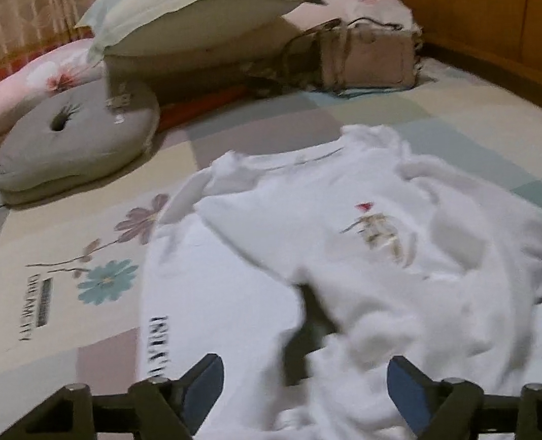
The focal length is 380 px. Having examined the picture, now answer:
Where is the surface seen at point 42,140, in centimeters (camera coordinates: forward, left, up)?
(55.5, 39.0, 14.8)

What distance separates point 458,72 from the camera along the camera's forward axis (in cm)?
84.9

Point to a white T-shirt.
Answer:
[461, 234]

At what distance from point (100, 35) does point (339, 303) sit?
0.587 metres

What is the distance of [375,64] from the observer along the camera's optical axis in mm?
729

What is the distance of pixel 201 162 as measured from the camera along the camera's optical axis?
1.809 ft

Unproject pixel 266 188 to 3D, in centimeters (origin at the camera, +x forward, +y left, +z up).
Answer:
(46.0, 0.6, 3.9)

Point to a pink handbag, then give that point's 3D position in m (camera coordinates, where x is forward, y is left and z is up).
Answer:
(364, 57), at (0.725, -0.185, 0.346)

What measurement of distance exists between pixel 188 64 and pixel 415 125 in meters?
0.480

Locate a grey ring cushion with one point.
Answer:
[75,143]

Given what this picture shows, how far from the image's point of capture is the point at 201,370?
117 millimetres

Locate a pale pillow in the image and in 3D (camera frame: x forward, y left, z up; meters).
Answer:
(187,7), at (0.565, 0.148, 0.367)

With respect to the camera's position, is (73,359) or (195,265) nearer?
(73,359)

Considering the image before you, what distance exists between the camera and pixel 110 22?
542 mm

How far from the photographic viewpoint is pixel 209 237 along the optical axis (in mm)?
404

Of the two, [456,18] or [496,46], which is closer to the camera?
[496,46]

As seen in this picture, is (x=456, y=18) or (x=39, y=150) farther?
(x=456, y=18)

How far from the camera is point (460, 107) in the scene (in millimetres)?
645

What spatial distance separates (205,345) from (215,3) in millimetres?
571

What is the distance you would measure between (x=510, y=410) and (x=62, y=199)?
0.619 m

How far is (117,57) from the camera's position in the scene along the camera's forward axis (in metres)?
0.696
